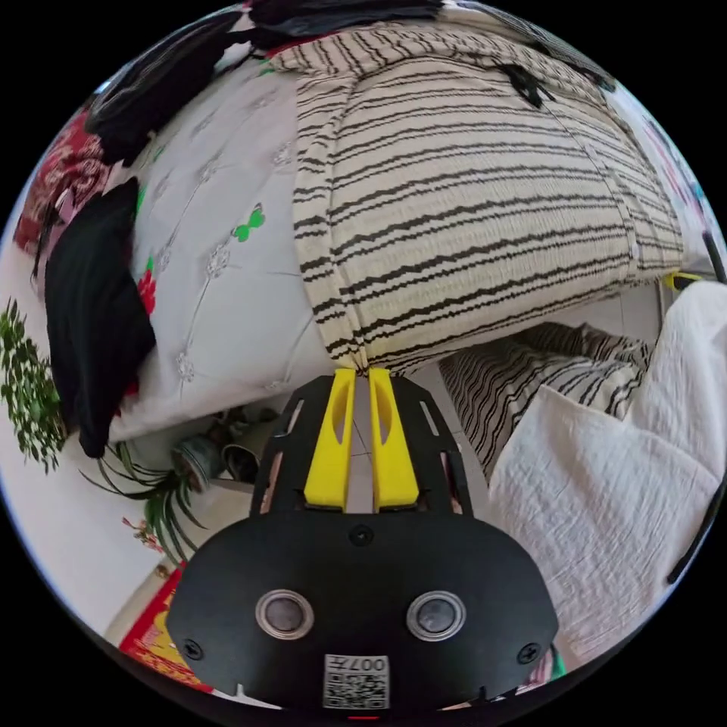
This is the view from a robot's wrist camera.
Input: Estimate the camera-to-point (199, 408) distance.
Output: 231 mm.
